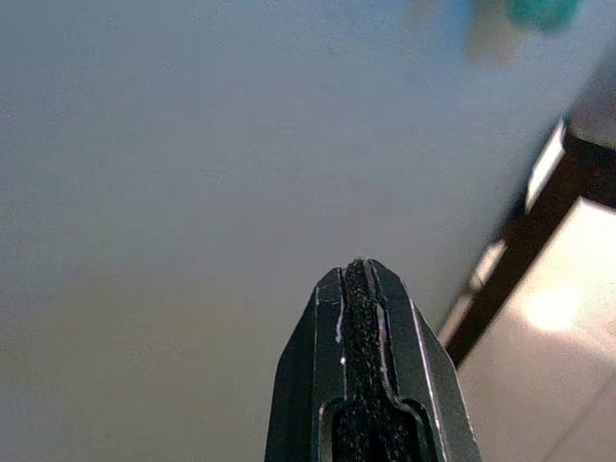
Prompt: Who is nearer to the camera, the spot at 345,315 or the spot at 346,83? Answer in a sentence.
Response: Measured from the camera, the closer of the spot at 345,315 and the spot at 346,83 is the spot at 345,315.

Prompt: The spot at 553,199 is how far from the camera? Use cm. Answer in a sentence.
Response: The range from the camera to the spot at 553,199 is 49.2 centimeters.

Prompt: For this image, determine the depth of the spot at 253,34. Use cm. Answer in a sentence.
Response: The distance from the camera to the spot at 253,34 is 16.7 centimeters.

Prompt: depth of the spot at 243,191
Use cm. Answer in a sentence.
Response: The picture puts the spot at 243,191 at a depth of 21.2 centimeters.

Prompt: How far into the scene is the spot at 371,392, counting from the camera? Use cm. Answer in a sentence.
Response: Seen from the camera, the spot at 371,392 lies at a depth of 6.7 centimeters.

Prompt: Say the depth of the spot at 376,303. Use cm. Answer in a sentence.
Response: From where the picture was taken, the spot at 376,303 is about 8.1 centimeters away.

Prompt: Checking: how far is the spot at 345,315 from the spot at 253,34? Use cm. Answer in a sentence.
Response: The segment joining the spot at 345,315 and the spot at 253,34 has a length of 13.8 centimeters.

